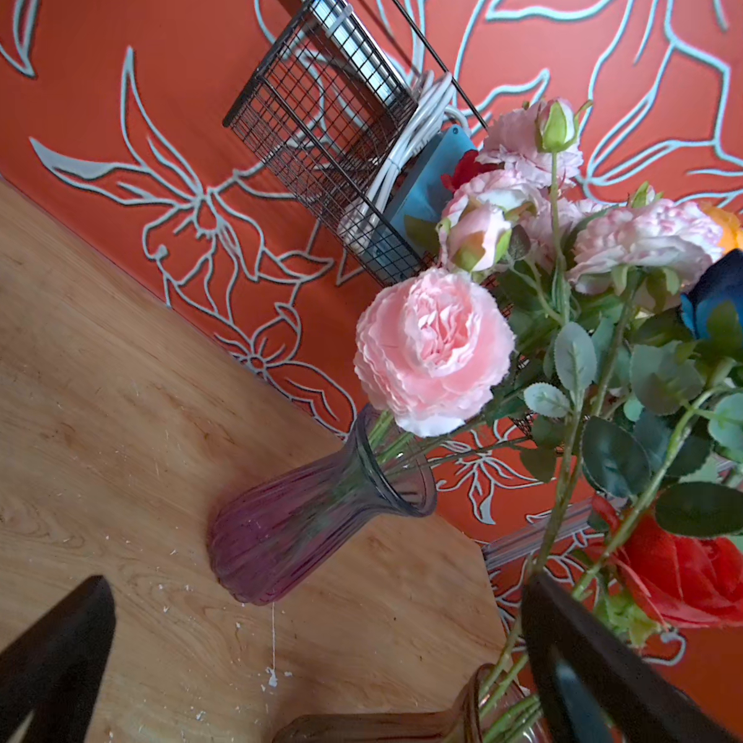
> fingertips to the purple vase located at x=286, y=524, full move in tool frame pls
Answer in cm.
2 cm to the left / 21 cm down / 21 cm forward
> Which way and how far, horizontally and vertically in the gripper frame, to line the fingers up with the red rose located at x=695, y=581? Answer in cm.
18 cm to the right / 9 cm down
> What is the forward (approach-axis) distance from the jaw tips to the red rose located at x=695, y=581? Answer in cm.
Roughly 7 cm
